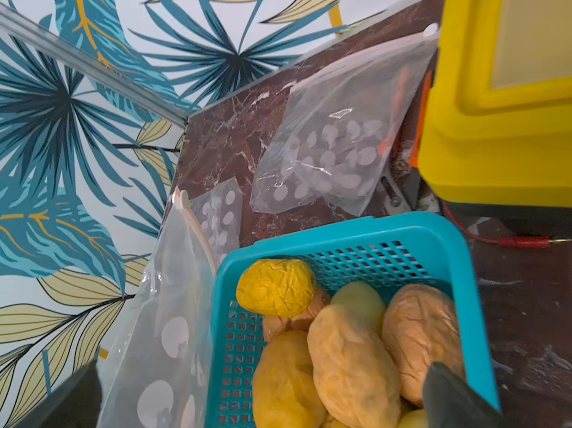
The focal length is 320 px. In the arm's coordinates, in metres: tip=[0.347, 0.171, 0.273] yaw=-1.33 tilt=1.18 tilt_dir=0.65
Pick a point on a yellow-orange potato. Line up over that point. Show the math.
Yellow-orange potato: pixel (422, 339)
Going straight down, the gripper lands at: (490, 398)
Gap right in the image: about -0.022 m
Gap up in the image: about 0.036 m
Image right, in the arm's axes = (cos(yaw), sin(yaw)) = (cos(-1.33), sin(-1.33)) = (0.238, -0.971)
Image up, in the arm's axes = (-sin(yaw), cos(yaw)) = (0.971, 0.238)
Move = gap right * image right + gap up * image up = -0.022 * (0.238, -0.971) + 0.036 * (0.971, 0.238) = (0.030, 0.030) m
Target = tip + move = (0.347, 0.171) + (0.030, 0.030) = (0.377, 0.201) m
Distance to move = sqrt(0.030^2 + 0.030^2) = 0.042 m
Lined up before moving (within 0.02 m)? 0.042 >= 0.02, so no
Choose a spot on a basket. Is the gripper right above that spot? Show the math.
Basket: pixel (393, 252)
Going straight down, the gripper lands at: (490, 398)
Gap right in the image: about -0.024 m
Gap up in the image: about 0.100 m
Image right, in the arm's axes = (cos(yaw), sin(yaw)) = (cos(-1.33), sin(-1.33)) = (0.238, -0.971)
Image up, in the arm's axes = (-sin(yaw), cos(yaw)) = (0.971, 0.238)
Move = gap right * image right + gap up * image up = -0.024 * (0.238, -0.971) + 0.100 * (0.971, 0.238) = (0.091, 0.047) m
Target = tip + move = (0.347, 0.171) + (0.091, 0.047) = (0.438, 0.218) m
Distance to move = sqrt(0.091^2 + 0.047^2) = 0.102 m
Lined up (within 0.02 m)? 0.102 >= 0.02, so no
